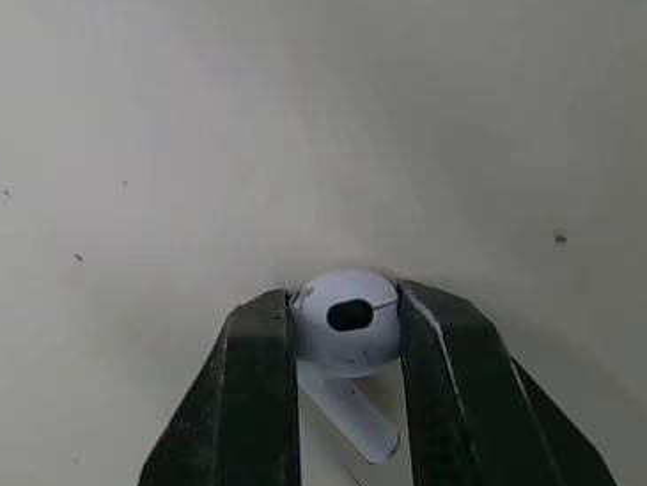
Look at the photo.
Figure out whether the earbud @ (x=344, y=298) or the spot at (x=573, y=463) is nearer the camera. The spot at (x=573, y=463) is closer.
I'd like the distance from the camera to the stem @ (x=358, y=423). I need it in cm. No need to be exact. The depth is 10 centimetres.
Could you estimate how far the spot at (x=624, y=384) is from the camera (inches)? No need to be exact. That's 4 inches.
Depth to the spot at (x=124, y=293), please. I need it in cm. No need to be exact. Maybe 11 centimetres.
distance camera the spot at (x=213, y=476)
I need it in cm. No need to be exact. About 6 centimetres.
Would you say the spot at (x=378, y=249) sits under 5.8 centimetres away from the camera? nope
